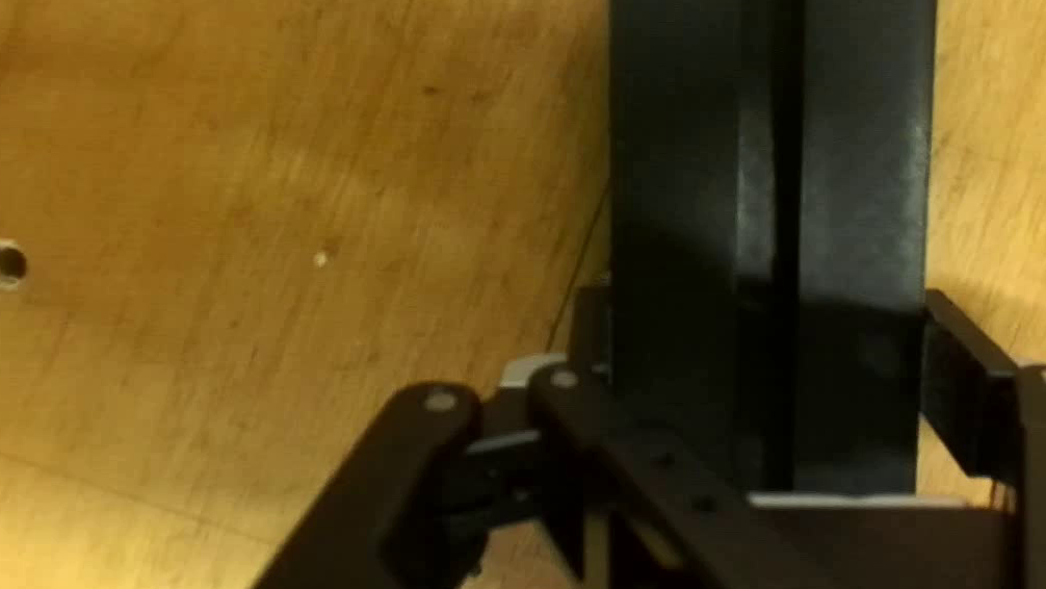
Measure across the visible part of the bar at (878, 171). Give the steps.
Physical span ~ 2.5 cm
Endpoints: (801, 171), (929, 172)
Span in pixels = sqrt((929 - 801)**2 + (172 - 171)**2) = 128 px
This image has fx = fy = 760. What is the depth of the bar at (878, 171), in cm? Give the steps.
Depth = focal length * physical span / span in pixels = 760 * 2.5 / 128 = 14.8 cm
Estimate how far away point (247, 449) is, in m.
0.172
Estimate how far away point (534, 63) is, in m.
0.169
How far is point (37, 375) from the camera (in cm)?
16.9
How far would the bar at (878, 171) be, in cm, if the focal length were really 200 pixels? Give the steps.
Depth = focal length * physical span / span in pixels = 200 * 2.5 / 128 = 3.9 cm
